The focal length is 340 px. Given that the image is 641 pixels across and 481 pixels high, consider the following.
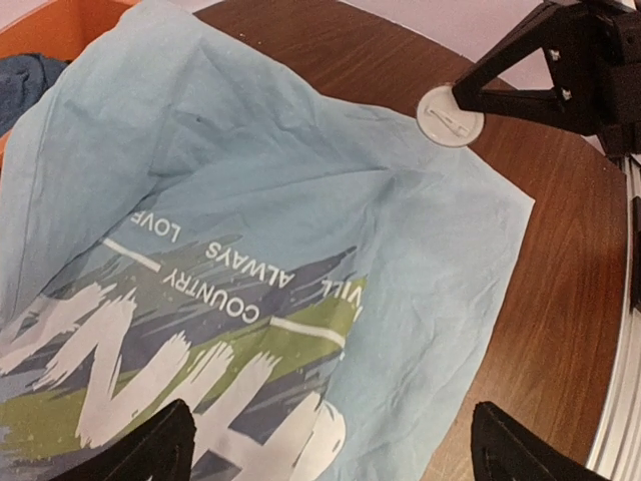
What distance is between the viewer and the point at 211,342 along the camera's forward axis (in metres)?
0.205

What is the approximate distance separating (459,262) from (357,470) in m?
0.173

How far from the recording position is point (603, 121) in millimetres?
113

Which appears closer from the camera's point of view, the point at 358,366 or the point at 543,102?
the point at 543,102

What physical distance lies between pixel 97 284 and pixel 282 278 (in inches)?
5.57

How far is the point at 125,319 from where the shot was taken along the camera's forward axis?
20.1cm

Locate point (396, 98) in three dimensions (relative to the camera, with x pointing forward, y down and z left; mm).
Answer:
(350, -172, -76)

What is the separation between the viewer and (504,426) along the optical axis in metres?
0.073

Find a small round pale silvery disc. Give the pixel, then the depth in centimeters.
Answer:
[450,117], 18.1 centimeters

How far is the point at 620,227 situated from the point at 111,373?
54.6 centimetres

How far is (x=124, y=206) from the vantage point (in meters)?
0.224

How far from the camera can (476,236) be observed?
0.270 meters

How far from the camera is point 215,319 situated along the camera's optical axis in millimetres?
212

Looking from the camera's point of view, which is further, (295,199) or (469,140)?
(295,199)

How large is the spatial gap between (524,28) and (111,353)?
12.14 inches

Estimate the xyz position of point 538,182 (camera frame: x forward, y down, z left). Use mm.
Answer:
(324, -76, -235)

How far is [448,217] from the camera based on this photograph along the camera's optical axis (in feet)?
0.908
